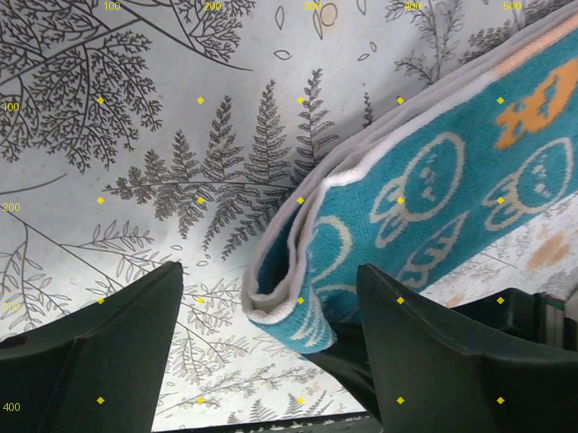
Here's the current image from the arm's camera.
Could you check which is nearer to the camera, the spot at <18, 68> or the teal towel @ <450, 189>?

The spot at <18, 68>

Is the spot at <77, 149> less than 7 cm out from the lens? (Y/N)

N

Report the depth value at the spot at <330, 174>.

About 16.2 cm

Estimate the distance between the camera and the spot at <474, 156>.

About 20.1 cm

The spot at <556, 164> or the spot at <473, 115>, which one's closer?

The spot at <473, 115>

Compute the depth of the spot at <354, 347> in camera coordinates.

About 21.2 cm

